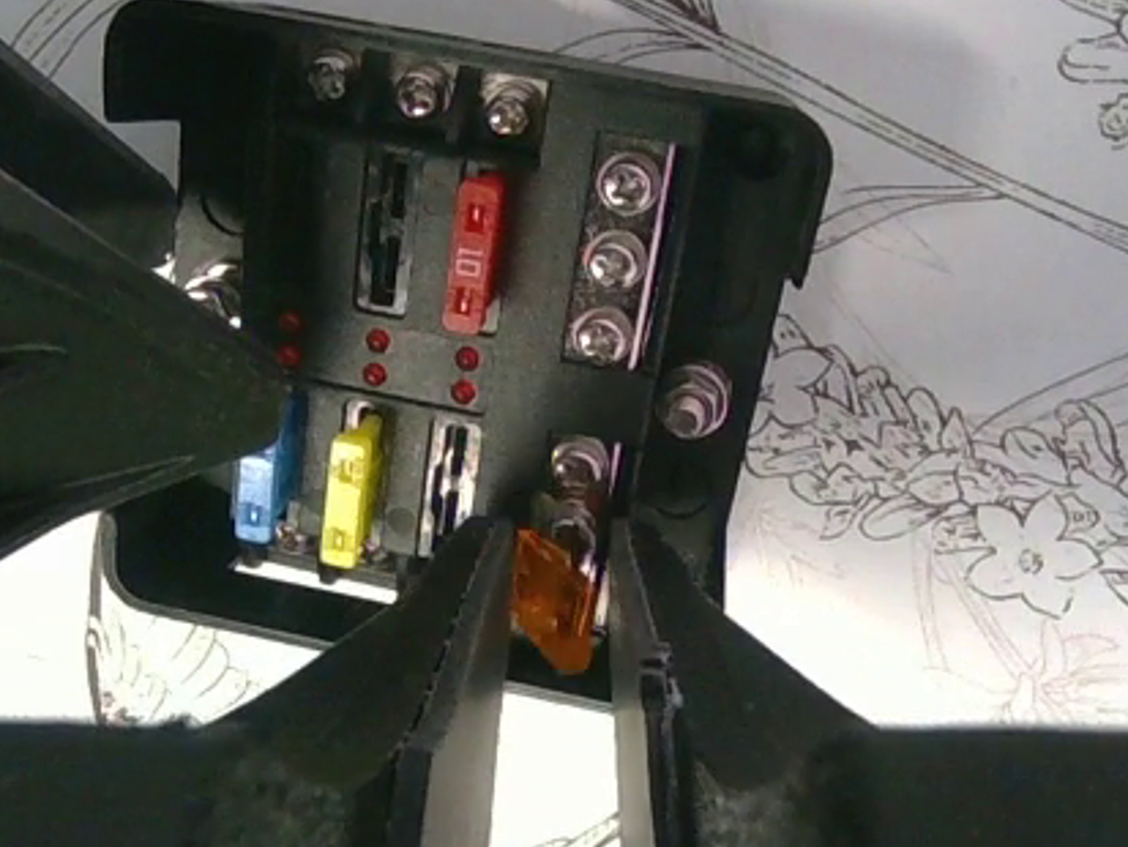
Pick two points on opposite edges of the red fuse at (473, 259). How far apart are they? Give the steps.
Physical size ~ 2.1 cm
Endpoints: (464, 335), (484, 169)
Size in pixels = sqrt((484 - 464)**2 + (335 - 169)**2) = 167 px
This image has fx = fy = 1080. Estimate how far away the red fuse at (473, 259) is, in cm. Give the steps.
Depth = focal length * physical size / size in pixels = 1080 * 2.1 / 167 = 13.6 cm
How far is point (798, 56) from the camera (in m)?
0.150
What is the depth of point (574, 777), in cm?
19.8
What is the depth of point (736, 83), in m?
0.153
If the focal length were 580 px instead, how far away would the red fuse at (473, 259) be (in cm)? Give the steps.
Depth = focal length * physical size / size in pixels = 580 * 2.1 / 167 = 7.3 cm
